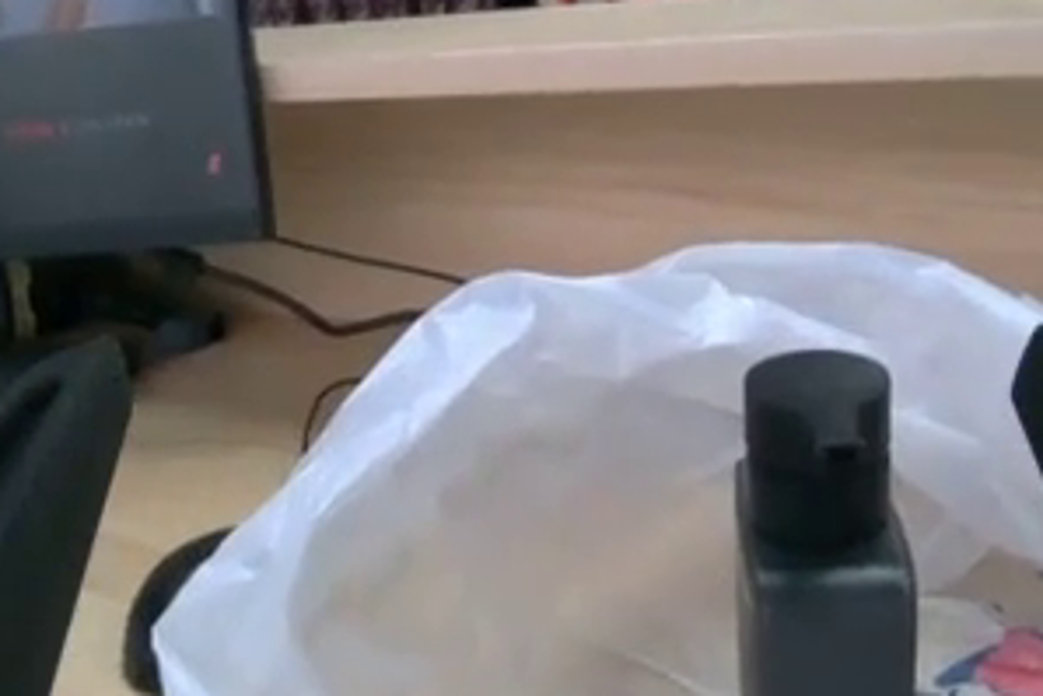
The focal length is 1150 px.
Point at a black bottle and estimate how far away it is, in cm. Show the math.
Position in the image: (824, 606)
Edge pixels: (739, 634), (914, 630)
Apparent size = sqrt((914 - 739)^2 + (634 - 630)^2) = 175 px
Physical size: about 3.7 cm
Depth = focal length * physical size / apparent size = 1150 * 3.7 / 175 = 24.3 cm
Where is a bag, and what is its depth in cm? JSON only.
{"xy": [449, 631], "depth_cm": 33.4}
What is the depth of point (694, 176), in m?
0.576
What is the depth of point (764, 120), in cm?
54.5
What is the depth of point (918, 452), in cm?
37.8
